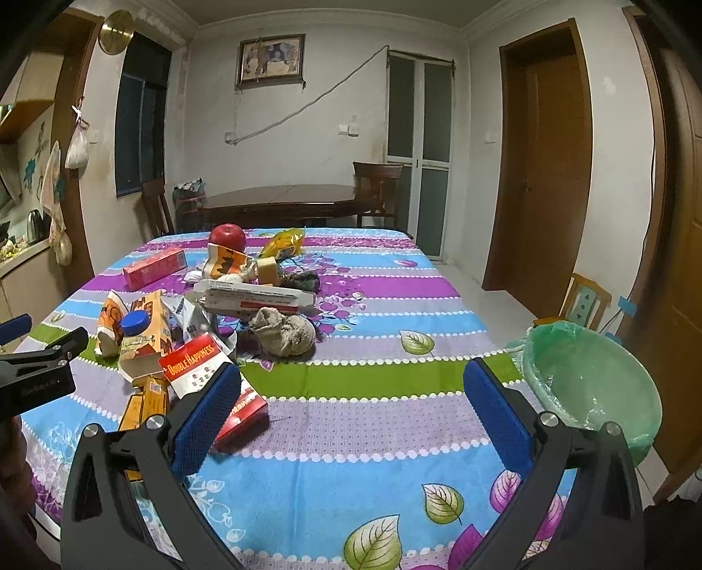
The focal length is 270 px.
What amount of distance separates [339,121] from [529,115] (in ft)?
5.289

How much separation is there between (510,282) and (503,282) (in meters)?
0.080

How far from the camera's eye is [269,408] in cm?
20.8

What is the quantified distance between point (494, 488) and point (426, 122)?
8.734 ft

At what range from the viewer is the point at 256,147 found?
6.678 ft

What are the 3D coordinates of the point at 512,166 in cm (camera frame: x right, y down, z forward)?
(123.1, -95.3, 165.3)

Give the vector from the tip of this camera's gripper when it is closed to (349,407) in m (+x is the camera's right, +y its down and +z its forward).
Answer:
(-0.004, 0.064, 0.086)

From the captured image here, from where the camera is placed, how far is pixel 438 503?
0.134 meters

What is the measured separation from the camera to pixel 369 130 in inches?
81.11

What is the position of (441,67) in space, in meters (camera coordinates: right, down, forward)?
(0.852, -2.148, 1.819)

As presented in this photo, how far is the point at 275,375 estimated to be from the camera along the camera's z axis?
0.245 metres

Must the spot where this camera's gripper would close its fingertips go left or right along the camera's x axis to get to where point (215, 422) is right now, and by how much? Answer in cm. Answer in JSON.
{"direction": "left", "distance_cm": 5.0}

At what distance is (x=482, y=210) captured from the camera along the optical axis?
2067 millimetres

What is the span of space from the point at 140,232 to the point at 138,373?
1937 millimetres

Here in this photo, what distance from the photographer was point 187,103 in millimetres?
1732

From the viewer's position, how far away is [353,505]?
135 mm

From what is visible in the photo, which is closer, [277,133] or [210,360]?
[210,360]

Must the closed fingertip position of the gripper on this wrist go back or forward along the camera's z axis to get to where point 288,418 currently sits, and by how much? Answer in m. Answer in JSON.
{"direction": "forward", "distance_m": 0.072}

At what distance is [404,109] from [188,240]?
88.49 inches

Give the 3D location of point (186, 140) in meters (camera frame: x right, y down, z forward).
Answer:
(-1.579, -1.422, 1.900)

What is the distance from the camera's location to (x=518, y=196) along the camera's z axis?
1.748 meters

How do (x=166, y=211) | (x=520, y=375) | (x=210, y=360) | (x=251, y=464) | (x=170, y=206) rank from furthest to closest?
(x=170, y=206) → (x=166, y=211) → (x=520, y=375) → (x=210, y=360) → (x=251, y=464)

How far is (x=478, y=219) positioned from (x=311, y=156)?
5.161ft

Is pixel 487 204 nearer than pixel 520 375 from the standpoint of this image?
No

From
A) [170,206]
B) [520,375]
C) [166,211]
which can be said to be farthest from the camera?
[170,206]

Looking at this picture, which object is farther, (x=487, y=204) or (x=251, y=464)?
(x=487, y=204)

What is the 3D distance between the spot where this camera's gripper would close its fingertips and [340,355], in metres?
0.153
